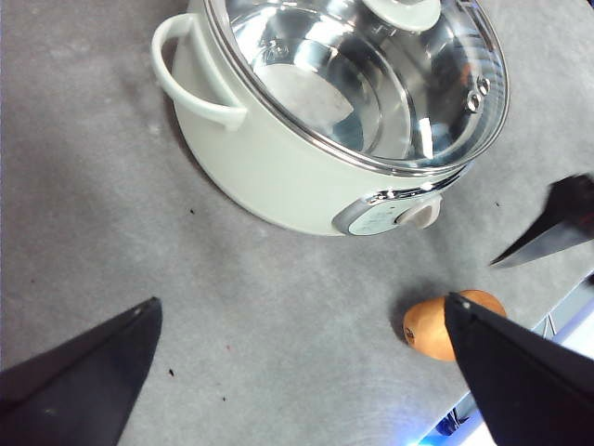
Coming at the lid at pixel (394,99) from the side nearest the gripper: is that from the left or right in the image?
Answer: left
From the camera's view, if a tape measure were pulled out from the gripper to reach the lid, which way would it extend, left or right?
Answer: right
